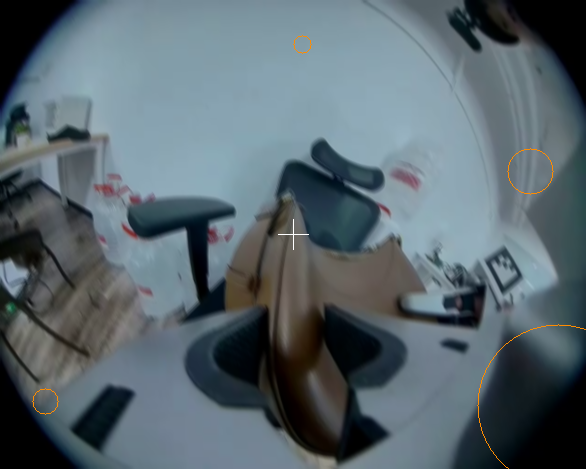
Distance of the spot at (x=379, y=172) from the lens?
About 55.5 centimetres.
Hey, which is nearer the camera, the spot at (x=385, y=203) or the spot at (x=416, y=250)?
The spot at (x=385, y=203).
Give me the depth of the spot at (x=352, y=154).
About 65.8 centimetres.
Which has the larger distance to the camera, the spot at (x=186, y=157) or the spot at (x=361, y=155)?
The spot at (x=361, y=155).
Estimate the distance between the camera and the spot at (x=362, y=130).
About 59.5 centimetres.
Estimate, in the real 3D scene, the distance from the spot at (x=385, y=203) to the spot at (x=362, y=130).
About 41.6 centimetres.
